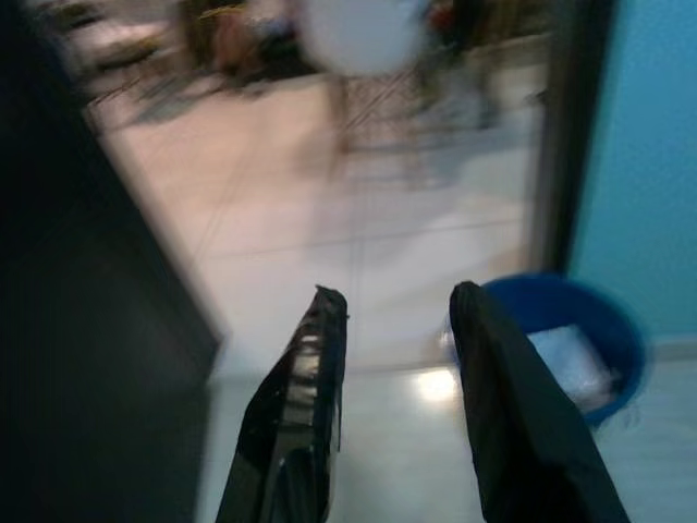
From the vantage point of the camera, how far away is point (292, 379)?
0.07m

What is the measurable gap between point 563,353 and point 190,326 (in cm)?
73.8

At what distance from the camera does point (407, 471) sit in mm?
833

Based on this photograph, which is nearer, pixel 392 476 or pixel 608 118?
pixel 608 118

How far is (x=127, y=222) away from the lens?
80.8 cm

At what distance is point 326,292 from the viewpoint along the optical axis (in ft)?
0.33

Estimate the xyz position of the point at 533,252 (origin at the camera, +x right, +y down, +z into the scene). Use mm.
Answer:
(360, -16, 900)

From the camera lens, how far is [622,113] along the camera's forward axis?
1.840 ft

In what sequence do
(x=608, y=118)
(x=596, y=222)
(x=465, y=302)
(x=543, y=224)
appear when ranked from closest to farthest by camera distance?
(x=465, y=302) < (x=608, y=118) < (x=596, y=222) < (x=543, y=224)

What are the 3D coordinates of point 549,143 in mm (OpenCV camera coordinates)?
(321, -193, 733)

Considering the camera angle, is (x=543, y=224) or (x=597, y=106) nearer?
(x=597, y=106)

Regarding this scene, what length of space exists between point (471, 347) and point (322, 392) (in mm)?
34

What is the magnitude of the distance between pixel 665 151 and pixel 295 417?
69.9 centimetres

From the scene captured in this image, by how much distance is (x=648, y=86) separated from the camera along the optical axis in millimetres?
537

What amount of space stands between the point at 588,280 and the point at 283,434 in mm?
815

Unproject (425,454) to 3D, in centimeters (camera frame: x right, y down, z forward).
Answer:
(13.5, 37.1, 84.9)

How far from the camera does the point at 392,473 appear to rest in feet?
2.74

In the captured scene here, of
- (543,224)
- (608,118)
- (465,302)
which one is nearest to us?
(465,302)

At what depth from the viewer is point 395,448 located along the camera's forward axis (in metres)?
0.87

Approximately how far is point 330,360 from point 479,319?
1.19 inches

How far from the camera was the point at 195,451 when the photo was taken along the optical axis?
2.888ft

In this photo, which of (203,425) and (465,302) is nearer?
(465,302)

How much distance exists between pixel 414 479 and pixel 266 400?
33.57 inches
